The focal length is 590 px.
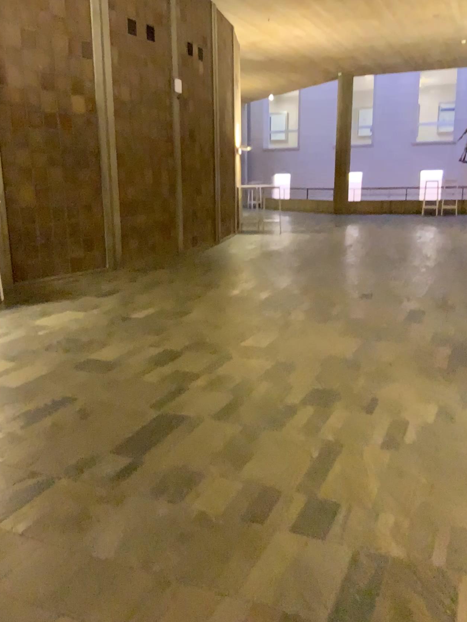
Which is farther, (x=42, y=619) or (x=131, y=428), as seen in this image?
(x=131, y=428)

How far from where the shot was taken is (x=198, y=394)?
13.1 feet

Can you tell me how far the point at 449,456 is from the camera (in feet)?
10.2

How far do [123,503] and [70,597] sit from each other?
63 centimetres

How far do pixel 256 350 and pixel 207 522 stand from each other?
248cm

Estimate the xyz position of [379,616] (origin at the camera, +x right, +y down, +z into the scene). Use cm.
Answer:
(48, 102, 197)

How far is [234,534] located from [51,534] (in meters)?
0.76

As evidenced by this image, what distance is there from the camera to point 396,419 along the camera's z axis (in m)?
3.55

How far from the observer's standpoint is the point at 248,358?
186 inches

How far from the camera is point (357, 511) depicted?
8.52 feet

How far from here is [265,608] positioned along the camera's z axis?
6.59 feet

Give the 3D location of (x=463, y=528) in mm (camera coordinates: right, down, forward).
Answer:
(952, 903, 2469)

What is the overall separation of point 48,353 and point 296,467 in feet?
8.83

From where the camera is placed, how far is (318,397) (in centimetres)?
392

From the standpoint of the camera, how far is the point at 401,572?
2.19 meters

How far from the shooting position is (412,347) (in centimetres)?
495

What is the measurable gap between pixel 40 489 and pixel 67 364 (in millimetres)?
1905

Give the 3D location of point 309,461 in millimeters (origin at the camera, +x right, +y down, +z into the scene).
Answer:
(393, 775, 3049)

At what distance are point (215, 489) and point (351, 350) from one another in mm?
2412
